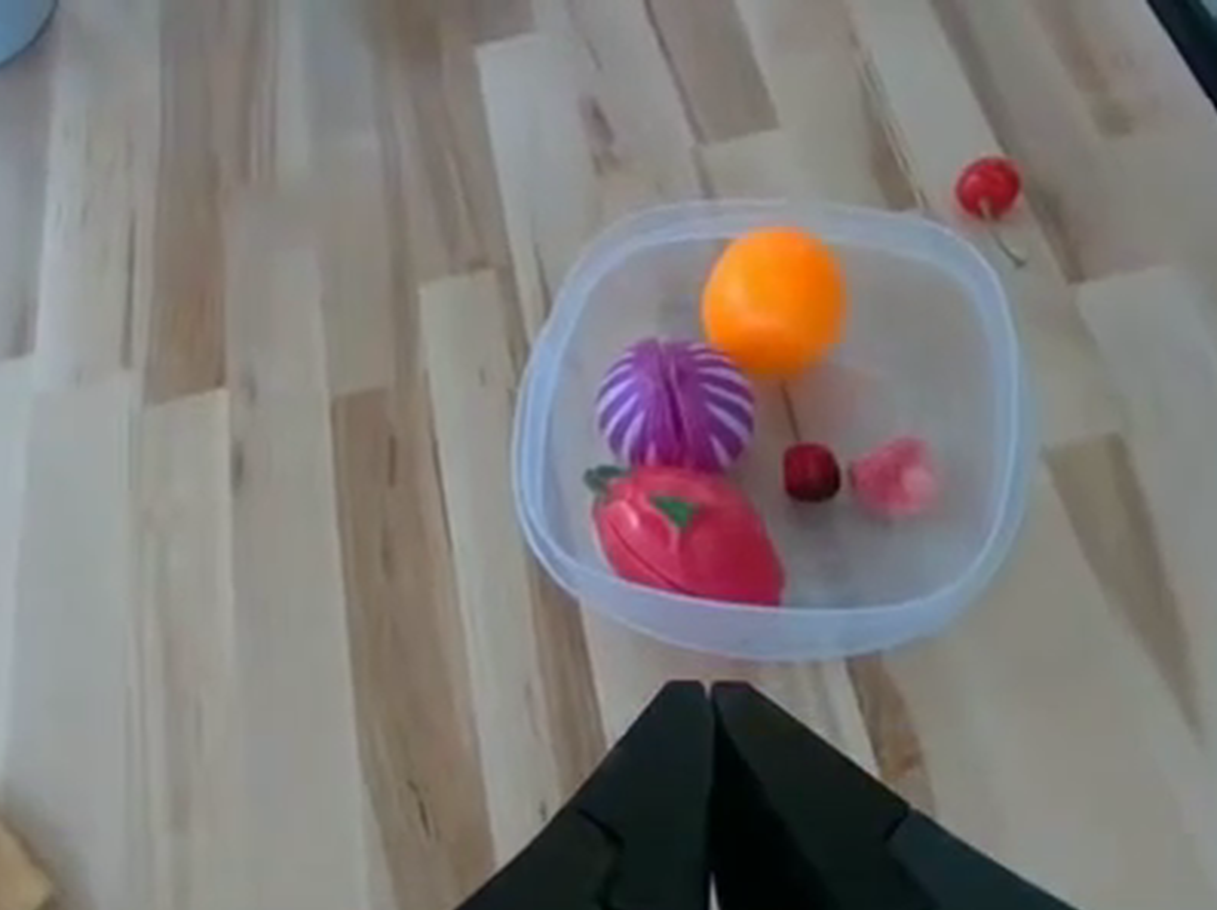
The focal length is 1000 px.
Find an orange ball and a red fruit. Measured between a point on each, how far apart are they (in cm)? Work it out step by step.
Orange ball: pixel (770, 301), depth ≈ 35.9 cm
Red fruit: pixel (682, 534), depth ≈ 33.1 cm
Gap in the image plane ≈ 9.1 cm
Depth gap = 35.9 − 33.1 = 2.8 cm
Straight-line distance = √(gap in the image plane² + depth gap²) = √(9.1² + 2.8²) = 9.5 cm
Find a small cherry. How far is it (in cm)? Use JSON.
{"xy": [988, 182], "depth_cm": 40.8}
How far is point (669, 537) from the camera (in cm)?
33.2
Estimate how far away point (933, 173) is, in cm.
43.0
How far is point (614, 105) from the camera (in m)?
0.47
